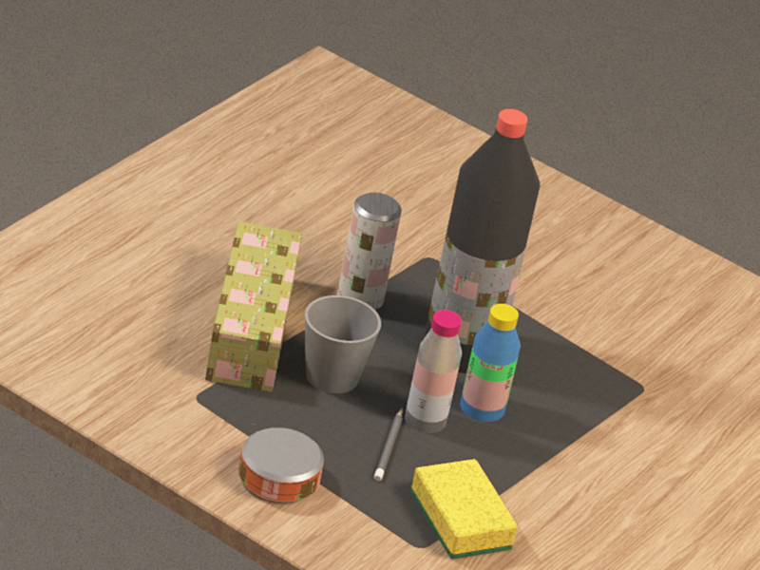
Q: Give your best guess for how wide the sponge at (464,509) is. Answer in m.
A: 0.08 m.
Q: For the log: distance between the sponge at (464,509) and the cup at (338,341) in m?
A: 0.24 m.
Q: More than 0.13 m wide: is that true of the cup? (yes/no)
A: No.
Q: How long is the cup from one end to the other in m?
A: 0.11 m.
